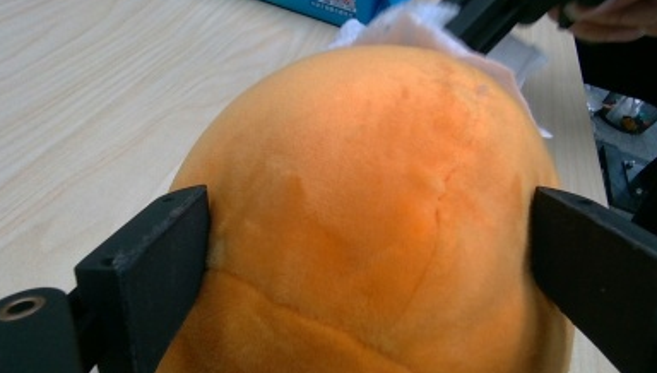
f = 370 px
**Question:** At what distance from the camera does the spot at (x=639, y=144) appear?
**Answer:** 53.1 inches

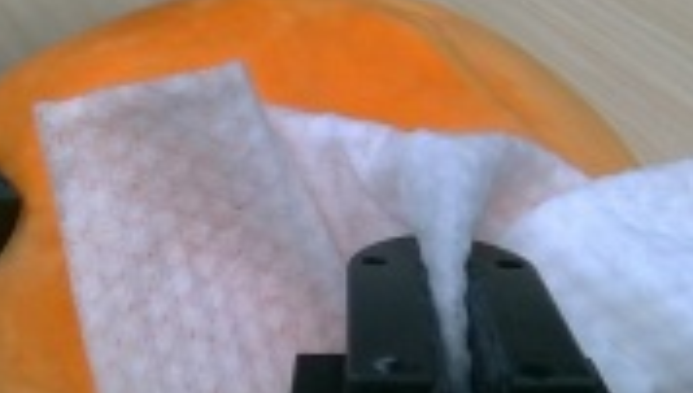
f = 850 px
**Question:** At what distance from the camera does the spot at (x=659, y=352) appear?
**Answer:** 3.8 inches

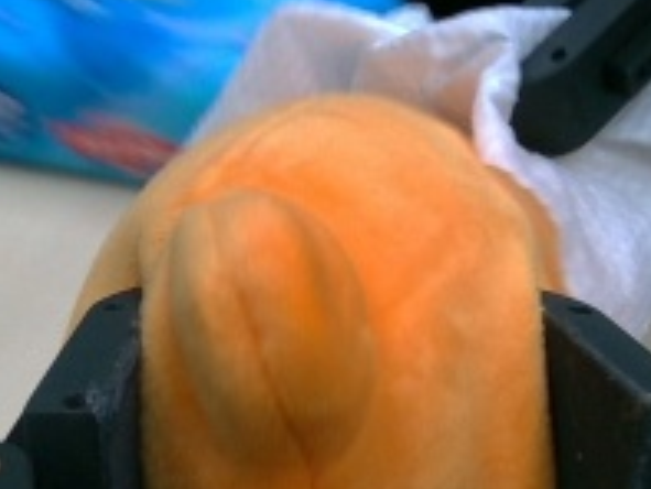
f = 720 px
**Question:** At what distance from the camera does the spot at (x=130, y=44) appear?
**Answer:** 11.6 inches

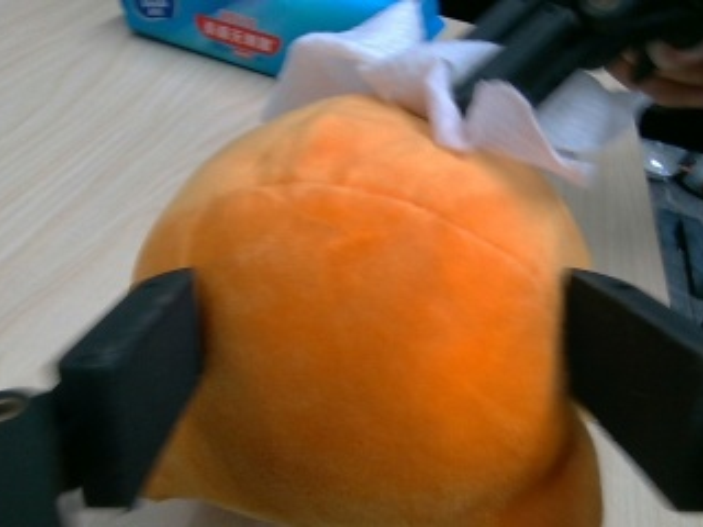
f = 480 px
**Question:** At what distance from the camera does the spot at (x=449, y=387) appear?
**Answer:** 3.2 inches

